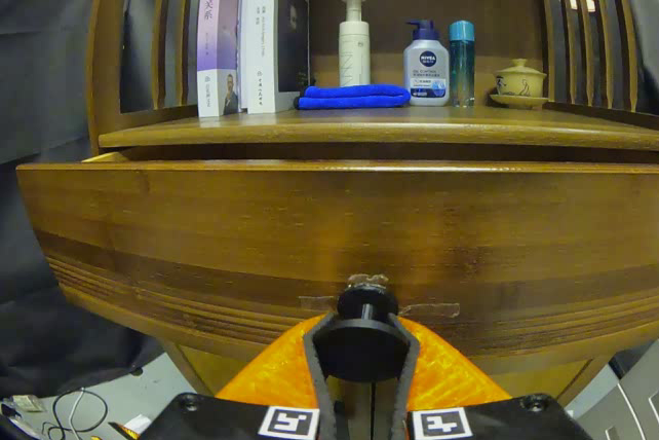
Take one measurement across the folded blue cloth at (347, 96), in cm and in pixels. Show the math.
Real size ≈ 13.3 cm
Edges: (298, 98), (409, 95)
Apparent size = sqrt((409 - 298)^2 + (98 - 95)^2) = 111 px
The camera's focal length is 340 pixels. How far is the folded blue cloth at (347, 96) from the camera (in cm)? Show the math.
Depth = focal length * real size / apparent size = 340 * 13.3 / 111 = 40.7 cm
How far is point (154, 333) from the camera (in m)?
0.172
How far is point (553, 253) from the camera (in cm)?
13.3
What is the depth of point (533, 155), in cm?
22.1
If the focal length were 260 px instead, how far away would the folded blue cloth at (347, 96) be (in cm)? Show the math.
Depth = focal length * real size / apparent size = 260 * 13.3 / 111 = 31.2 cm
